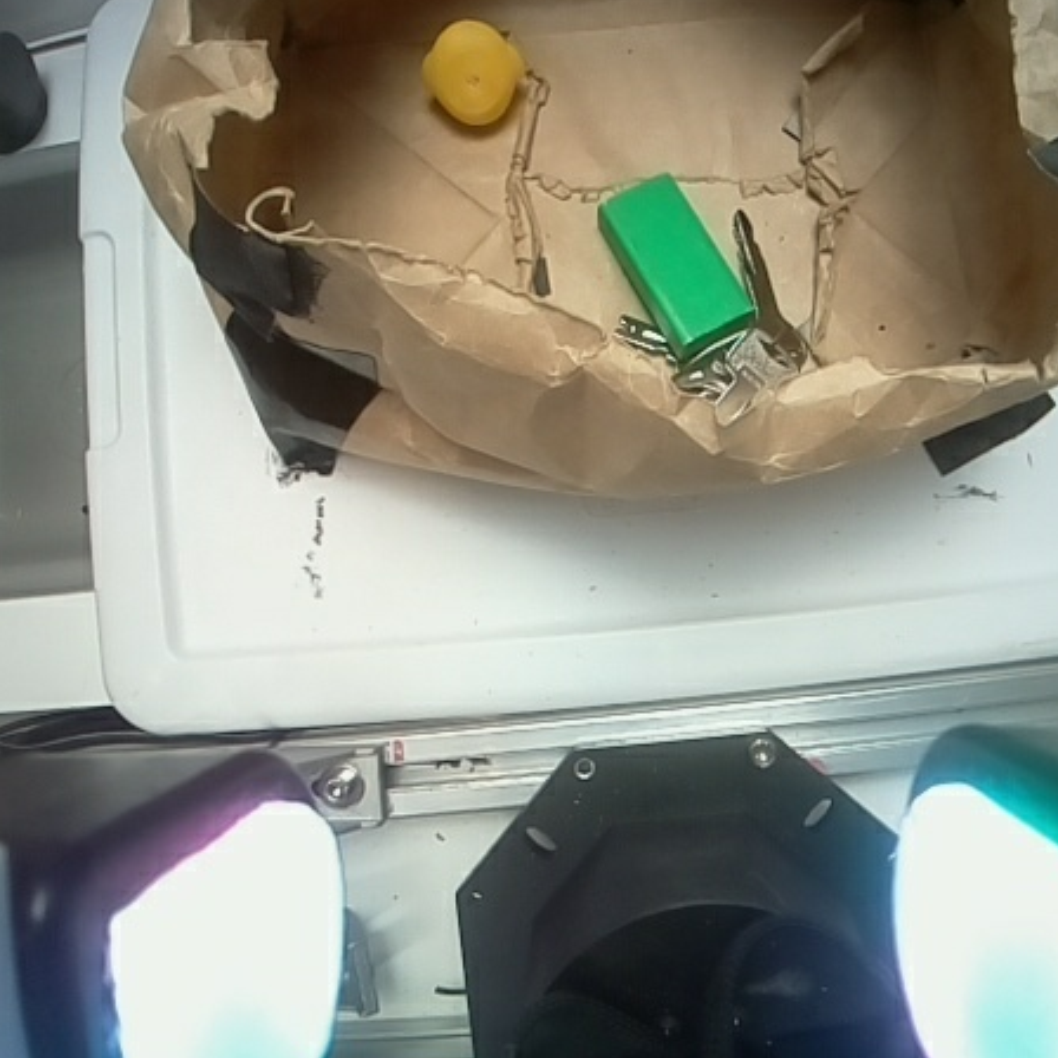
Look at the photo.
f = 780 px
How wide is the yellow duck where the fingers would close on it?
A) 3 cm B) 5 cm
A) 3 cm
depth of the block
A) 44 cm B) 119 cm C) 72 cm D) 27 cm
D) 27 cm
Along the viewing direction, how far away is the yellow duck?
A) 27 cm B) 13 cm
A) 27 cm
